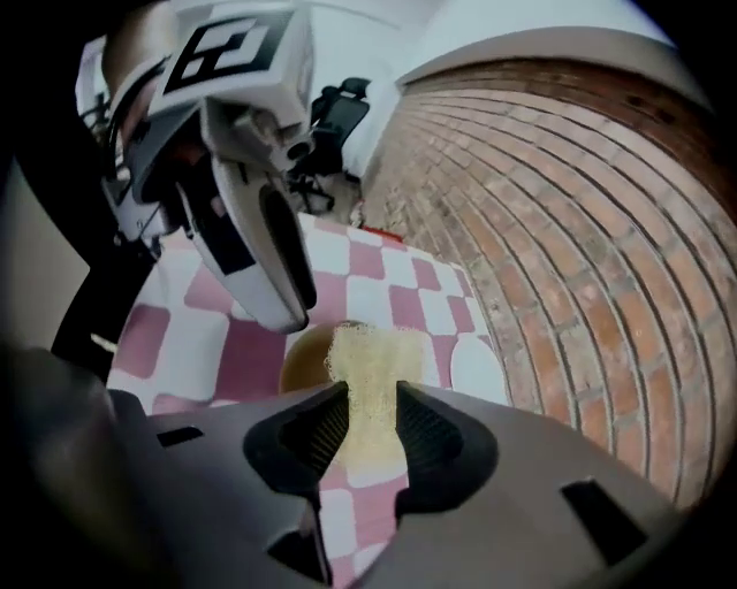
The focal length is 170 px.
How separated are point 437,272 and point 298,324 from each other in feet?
1.147

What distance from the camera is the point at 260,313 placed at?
9.1 centimetres

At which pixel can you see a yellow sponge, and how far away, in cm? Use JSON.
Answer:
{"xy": [371, 372], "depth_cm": 11.6}

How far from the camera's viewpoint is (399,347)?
0.124 metres

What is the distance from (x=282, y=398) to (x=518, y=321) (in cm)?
41.7

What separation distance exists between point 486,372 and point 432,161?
0.873 metres

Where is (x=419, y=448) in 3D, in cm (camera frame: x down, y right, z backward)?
(7.8, 2.5, -7.1)

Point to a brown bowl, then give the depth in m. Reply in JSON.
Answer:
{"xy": [299, 362], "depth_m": 0.143}

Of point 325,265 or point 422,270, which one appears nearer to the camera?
point 325,265

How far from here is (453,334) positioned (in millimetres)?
299

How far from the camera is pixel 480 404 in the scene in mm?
63

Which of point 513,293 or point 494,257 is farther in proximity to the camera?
point 494,257

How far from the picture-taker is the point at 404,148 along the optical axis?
987mm

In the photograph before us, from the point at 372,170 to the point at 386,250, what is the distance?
6.011 ft

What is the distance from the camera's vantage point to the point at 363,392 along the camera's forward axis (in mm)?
110

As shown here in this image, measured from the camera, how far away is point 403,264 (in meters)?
0.347

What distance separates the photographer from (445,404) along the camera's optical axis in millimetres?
70

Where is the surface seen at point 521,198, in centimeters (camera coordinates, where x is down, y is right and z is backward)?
(-23.7, 36.0, -30.9)

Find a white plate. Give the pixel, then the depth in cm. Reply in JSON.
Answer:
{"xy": [475, 369], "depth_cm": 27.4}

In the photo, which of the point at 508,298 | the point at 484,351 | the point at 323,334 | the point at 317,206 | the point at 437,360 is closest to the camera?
the point at 323,334
